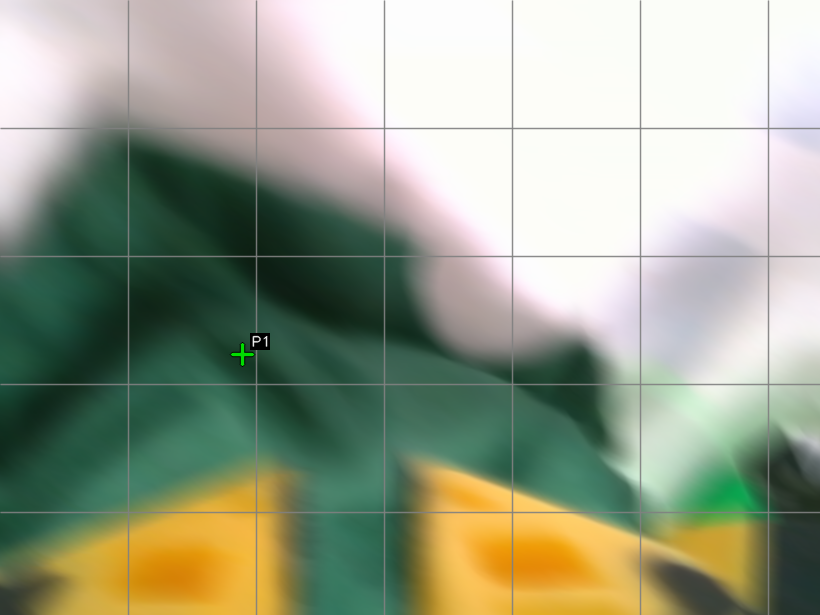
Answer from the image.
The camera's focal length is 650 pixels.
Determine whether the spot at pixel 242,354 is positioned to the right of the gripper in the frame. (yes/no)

No

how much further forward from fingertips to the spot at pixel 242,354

7.4 cm

